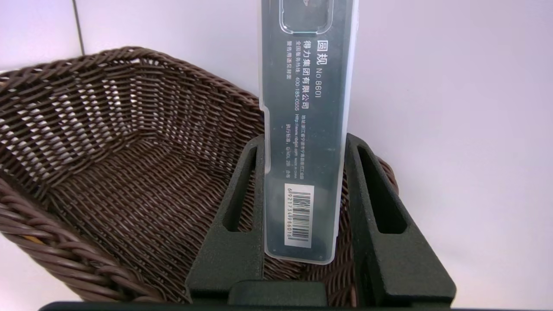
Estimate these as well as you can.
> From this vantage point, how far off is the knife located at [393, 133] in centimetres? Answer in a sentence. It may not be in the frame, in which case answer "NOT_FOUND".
NOT_FOUND
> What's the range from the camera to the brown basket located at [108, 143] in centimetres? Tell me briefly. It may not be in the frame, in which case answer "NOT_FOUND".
About 28.7 cm from the camera.
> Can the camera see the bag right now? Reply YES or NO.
NO
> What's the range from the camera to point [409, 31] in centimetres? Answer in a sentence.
That's 18.6 cm.
